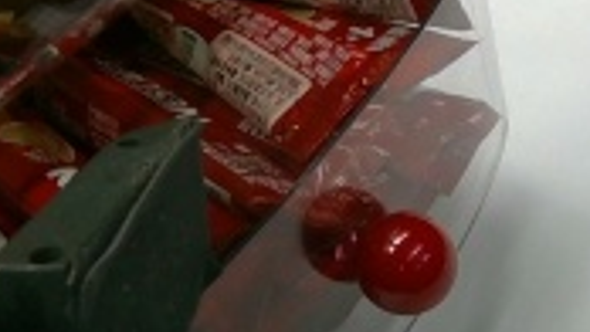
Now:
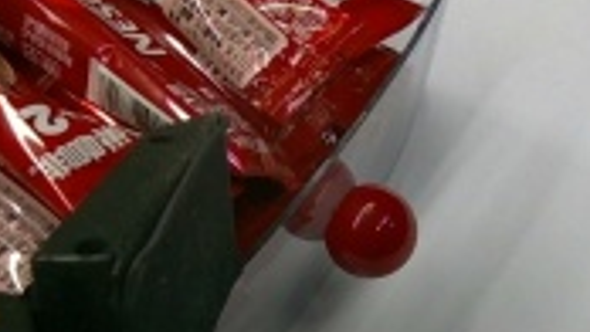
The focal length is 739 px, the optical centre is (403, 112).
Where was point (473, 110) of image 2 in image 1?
out of view
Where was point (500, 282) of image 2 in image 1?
out of view
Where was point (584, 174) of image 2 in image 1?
out of view
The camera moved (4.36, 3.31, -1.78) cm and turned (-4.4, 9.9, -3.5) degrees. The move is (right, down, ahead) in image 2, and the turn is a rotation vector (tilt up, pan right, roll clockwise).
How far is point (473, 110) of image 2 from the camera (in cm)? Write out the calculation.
In image 1: out of view, so can't triangulate
Depth by eye ≈ 19.5 cm
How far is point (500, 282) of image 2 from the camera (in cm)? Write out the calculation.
In image 1: out of view, so can't triangulate
Depth by eye ≈ 16.4 cm
